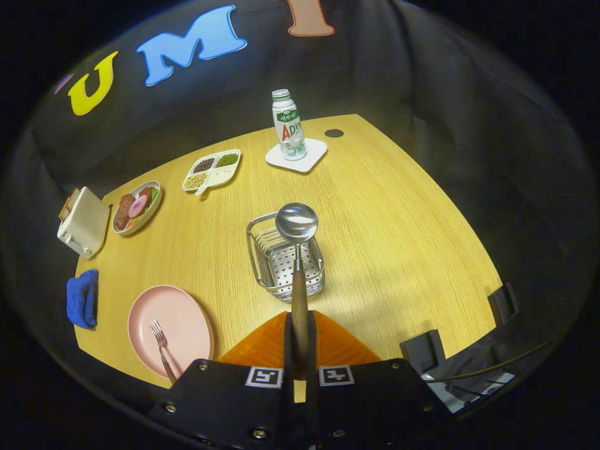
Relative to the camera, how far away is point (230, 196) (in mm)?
429

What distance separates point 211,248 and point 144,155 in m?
0.619

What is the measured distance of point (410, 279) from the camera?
0.829 ft

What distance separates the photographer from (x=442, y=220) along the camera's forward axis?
303 millimetres

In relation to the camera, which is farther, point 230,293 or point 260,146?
point 260,146

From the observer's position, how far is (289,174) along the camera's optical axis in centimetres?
44.3

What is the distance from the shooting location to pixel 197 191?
431mm

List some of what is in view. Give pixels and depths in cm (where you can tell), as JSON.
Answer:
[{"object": "blue cloth", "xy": [82, 299]}, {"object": "white toaster", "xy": [83, 223]}, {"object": "divided snack tray", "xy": [212, 169], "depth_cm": 49.3}, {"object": "fork", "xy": [160, 345], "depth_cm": 22.4}, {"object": "wire cutlery holder", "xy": [278, 265]}, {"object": "pink plate", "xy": [178, 319], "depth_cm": 25.5}]

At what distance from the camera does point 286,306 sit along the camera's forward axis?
264 mm

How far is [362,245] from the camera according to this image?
0.993 feet

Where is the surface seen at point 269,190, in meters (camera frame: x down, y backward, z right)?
(-0.082, -0.419, -0.064)

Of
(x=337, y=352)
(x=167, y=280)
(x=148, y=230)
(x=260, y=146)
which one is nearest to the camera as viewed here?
(x=337, y=352)

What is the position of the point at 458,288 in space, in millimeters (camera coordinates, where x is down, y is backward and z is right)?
(106, -225, 238)

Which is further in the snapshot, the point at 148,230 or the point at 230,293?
the point at 148,230

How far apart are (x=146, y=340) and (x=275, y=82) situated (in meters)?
0.820

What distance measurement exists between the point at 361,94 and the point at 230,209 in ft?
2.064

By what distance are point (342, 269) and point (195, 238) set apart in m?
0.282

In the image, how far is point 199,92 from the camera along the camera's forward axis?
1.488 feet
